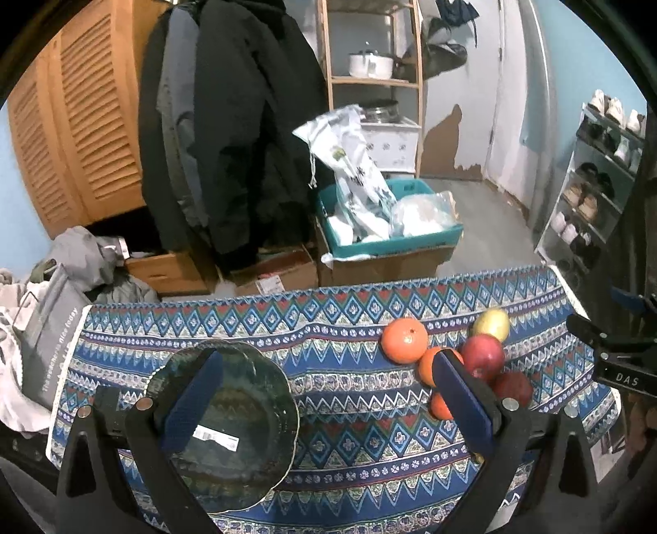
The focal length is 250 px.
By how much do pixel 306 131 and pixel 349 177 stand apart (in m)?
0.14

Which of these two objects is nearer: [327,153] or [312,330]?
[312,330]

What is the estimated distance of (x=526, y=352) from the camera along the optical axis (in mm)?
331

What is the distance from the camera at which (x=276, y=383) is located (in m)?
0.29

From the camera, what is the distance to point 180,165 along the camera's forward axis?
0.47 metres

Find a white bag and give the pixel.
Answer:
(352, 164)

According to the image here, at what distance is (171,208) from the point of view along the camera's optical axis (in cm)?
54.9

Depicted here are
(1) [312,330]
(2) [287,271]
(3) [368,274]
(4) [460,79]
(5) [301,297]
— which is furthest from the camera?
(4) [460,79]

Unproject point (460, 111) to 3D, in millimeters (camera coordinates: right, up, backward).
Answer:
(908, 1122, -1253)

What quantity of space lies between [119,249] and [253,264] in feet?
1.84

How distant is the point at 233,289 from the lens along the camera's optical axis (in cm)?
93.0

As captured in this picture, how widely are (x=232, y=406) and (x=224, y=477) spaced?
10.9 cm

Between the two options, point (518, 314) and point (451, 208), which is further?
point (451, 208)

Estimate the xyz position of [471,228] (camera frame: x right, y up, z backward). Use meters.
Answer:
(0.792, 0.265, -1.200)

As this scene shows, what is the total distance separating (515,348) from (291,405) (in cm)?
38.3

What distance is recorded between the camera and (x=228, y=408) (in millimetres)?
302

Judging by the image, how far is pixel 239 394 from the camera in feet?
1.04

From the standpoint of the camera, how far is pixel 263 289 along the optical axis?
0.76m
